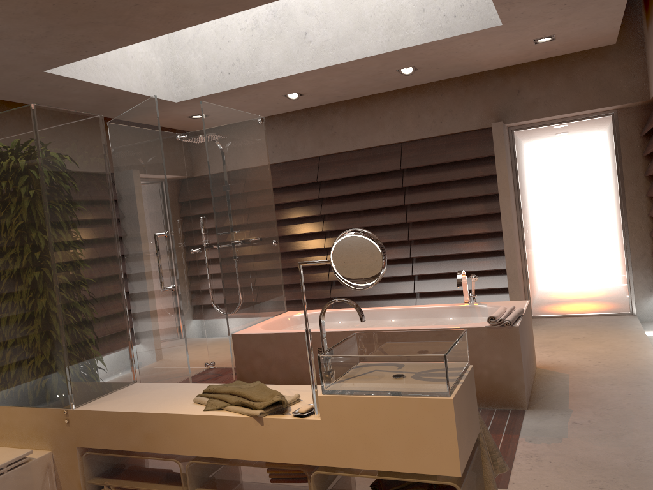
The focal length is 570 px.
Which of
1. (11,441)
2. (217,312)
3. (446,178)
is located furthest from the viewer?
(446,178)

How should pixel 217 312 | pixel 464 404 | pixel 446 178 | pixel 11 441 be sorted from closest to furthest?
1. pixel 464 404
2. pixel 11 441
3. pixel 217 312
4. pixel 446 178

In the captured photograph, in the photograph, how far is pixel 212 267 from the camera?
521 centimetres

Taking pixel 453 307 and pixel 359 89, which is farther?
pixel 359 89

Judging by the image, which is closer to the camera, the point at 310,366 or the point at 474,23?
the point at 310,366

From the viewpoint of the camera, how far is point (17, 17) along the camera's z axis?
3019mm

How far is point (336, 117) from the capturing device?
6.31 meters

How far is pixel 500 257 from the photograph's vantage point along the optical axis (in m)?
5.71

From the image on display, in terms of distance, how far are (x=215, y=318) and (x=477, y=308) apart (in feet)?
7.89

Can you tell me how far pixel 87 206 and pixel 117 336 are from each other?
1.88 ft

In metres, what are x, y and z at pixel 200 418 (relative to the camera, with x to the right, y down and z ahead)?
(-0.44, 0.60, 1.98)

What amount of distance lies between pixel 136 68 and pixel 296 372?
114 inches

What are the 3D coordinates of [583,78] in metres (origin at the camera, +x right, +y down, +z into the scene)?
(2.40, -1.56, 5.29)

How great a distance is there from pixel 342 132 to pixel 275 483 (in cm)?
477

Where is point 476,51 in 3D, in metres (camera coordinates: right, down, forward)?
(1.24, -1.60, 4.69)

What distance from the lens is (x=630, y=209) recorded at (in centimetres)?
545

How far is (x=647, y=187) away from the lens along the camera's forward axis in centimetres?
538

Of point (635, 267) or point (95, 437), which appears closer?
point (95, 437)

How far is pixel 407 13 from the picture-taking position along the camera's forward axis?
14.2 feet

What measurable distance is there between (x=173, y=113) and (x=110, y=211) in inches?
136

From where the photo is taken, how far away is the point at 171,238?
12.5 feet

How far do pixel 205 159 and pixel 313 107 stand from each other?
5.80ft

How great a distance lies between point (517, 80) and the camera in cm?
553
